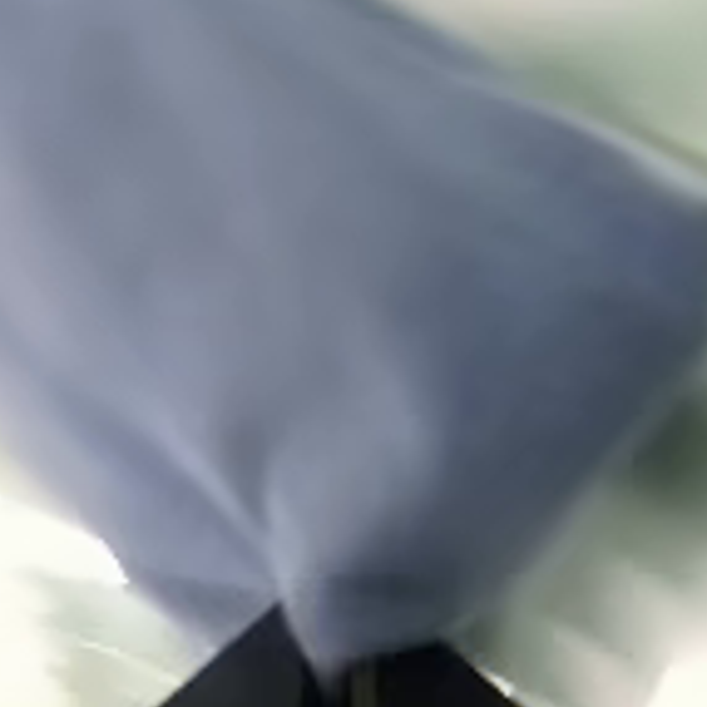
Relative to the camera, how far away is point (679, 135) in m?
0.155

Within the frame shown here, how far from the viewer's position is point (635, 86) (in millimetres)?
157

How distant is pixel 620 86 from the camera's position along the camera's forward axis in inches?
6.24

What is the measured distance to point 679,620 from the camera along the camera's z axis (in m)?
0.184

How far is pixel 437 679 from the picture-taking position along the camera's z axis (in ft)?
0.488

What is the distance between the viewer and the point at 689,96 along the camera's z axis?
0.151 metres

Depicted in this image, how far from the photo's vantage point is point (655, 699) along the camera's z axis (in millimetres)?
194

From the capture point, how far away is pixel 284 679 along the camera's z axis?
148 millimetres
